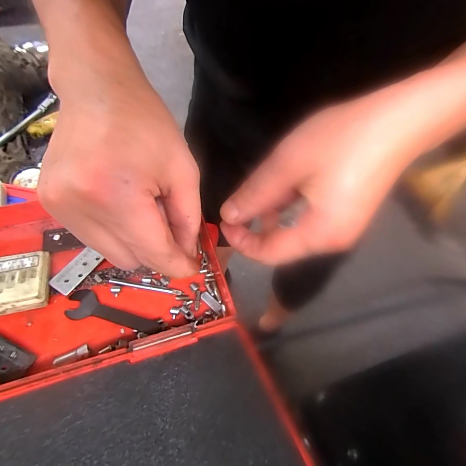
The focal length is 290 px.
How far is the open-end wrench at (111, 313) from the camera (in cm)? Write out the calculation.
Edges: (65, 310), (162, 329)
True span across the line of sight ~ 6.8 cm
Span in pixels = sqrt((162 - 65)**2 + (329 - 310)**2) = 99 px
Distance from the camera = focal length * true span / span in pixels = 290 * 6.8 / 99 = 19.9 cm
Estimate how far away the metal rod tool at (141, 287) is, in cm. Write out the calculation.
Edges: (108, 280), (183, 293)
True span across the line of sight ~ 5.5 cm
Span in pixels = sqrt((183 - 108)**2 + (293 - 280)**2) = 76 px
Distance from the camera = focal length * true span / span in pixels = 290 * 5.5 / 76 = 21.0 cm
